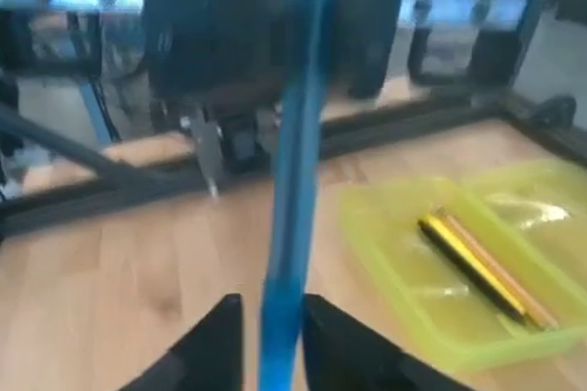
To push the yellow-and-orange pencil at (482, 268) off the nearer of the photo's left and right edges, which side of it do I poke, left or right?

Left.

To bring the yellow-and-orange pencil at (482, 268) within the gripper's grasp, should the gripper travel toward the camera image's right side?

Yes.

